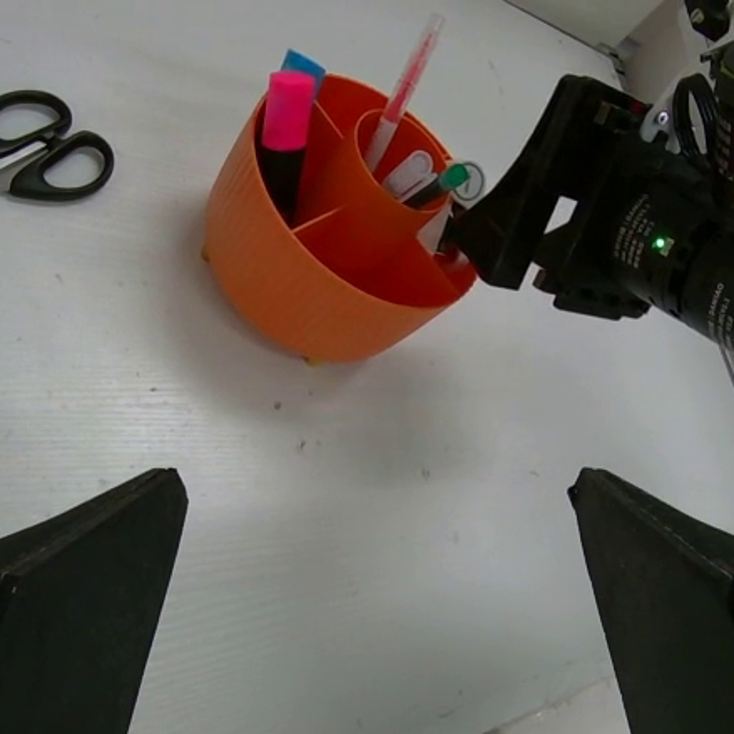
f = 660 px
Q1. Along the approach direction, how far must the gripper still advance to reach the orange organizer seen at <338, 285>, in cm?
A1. Roughly 16.4 centimetres ahead of the tips.

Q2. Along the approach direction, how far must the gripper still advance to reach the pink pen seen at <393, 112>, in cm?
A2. Roughly 24.3 centimetres ahead of the tips.

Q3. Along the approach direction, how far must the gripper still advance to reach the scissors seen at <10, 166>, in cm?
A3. Roughly 22.6 centimetres ahead of the tips.

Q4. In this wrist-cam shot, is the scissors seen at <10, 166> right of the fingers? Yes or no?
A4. no

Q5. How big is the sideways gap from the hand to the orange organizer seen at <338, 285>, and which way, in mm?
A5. 25 millimetres left or so.

